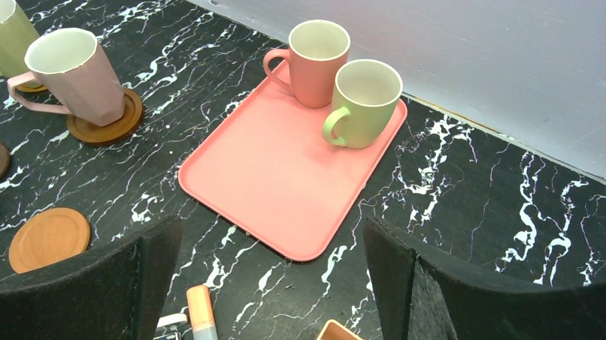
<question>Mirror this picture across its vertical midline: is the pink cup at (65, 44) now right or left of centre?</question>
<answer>right</answer>
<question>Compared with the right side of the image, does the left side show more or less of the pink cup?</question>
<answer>more</answer>
